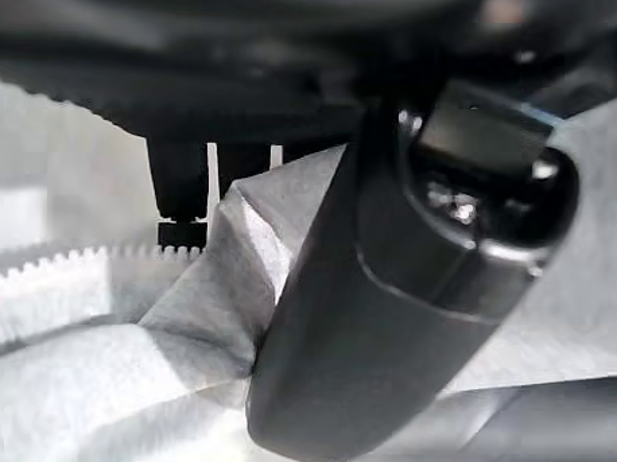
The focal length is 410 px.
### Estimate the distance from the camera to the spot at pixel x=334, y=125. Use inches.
2.8 inches

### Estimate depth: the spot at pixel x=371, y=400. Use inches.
3.2 inches

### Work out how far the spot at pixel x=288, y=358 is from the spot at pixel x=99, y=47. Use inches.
2.4 inches

